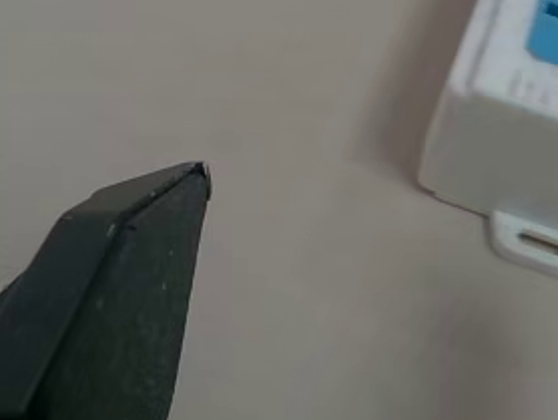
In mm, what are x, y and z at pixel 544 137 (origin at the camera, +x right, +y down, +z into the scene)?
(50, -13, 143)

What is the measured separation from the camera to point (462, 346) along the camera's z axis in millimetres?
156

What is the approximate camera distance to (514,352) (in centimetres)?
15.5

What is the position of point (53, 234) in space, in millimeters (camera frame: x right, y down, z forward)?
(-21, 2, 78)

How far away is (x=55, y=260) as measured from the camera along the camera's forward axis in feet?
0.244

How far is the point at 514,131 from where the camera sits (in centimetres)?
14.5

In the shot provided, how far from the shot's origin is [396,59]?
199 mm

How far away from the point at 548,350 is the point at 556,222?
0.085 feet

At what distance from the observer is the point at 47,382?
6.4cm

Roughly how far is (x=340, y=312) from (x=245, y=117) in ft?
0.176

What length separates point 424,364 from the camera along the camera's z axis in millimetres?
153

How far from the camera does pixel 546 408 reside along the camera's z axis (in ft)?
0.487

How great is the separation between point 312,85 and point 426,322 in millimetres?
66

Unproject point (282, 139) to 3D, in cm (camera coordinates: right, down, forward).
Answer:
(0.1, -1.6, 18.3)

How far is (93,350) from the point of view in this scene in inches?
2.79
